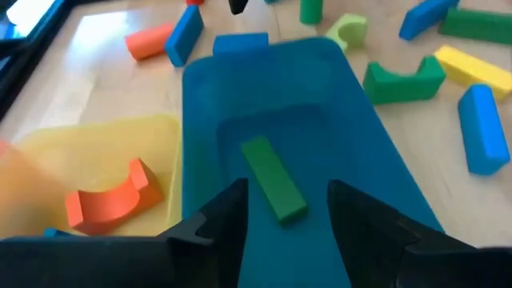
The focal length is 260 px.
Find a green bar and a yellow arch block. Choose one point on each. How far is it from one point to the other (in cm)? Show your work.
Green bar: at (282, 192), depth: about 19.3 cm
Yellow arch block: at (468, 70), depth: about 24.2 cm
Offset across the image: about 20.9 cm
Depth offset = 24.2 - 19.3 = 4.9 cm
Straight-line distance = sqrt(offset across the image^2 + depth offset^2) = sqrt(20.9^2 + 4.9^2) = 21.5 cm
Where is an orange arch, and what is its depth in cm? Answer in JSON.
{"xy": [100, 210], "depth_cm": 19.7}
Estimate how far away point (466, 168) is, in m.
0.204
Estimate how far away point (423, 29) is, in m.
0.296
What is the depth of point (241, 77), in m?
0.229
